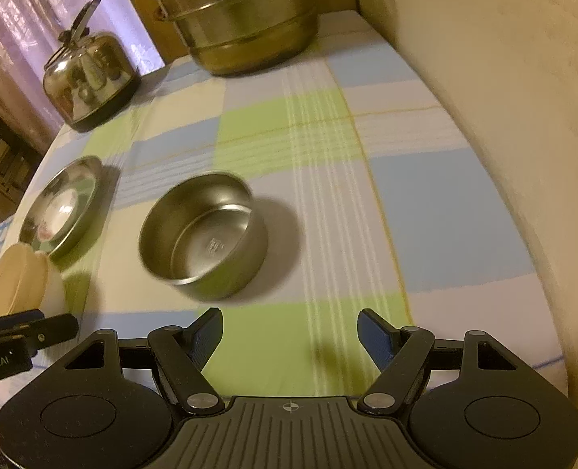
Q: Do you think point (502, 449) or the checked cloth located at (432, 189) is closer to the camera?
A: Point (502, 449) is the nearer one.
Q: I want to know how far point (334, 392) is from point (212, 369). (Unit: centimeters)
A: Roughly 10 cm.
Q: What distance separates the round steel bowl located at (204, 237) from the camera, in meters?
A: 0.29 m from the camera.
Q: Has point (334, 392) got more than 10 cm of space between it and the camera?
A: Yes
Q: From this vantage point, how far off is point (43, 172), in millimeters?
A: It's about 544 mm away.
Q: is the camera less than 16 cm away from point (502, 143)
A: No
